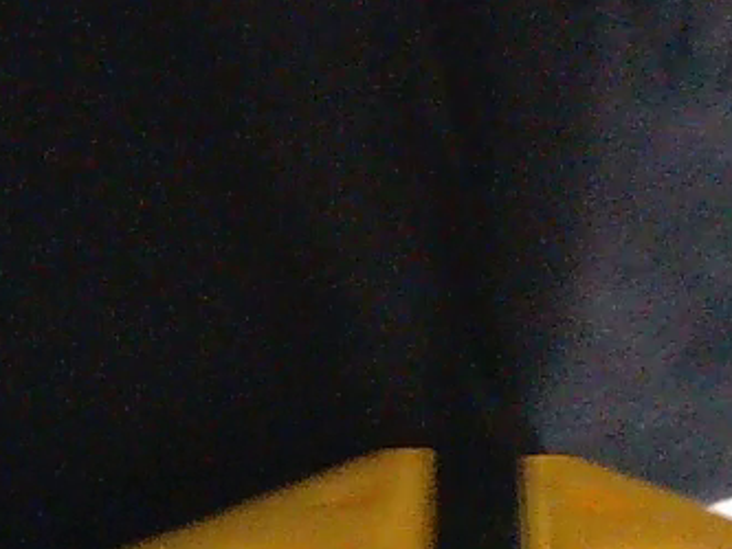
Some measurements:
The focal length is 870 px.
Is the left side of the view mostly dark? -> Yes, mostly black
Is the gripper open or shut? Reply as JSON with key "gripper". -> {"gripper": "open"}
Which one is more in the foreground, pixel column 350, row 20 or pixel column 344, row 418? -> Pixel column 350, row 20
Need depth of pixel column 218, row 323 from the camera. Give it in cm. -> 10.4 cm
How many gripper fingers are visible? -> Two fingers
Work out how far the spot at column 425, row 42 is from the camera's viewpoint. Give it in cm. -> 10.2 cm
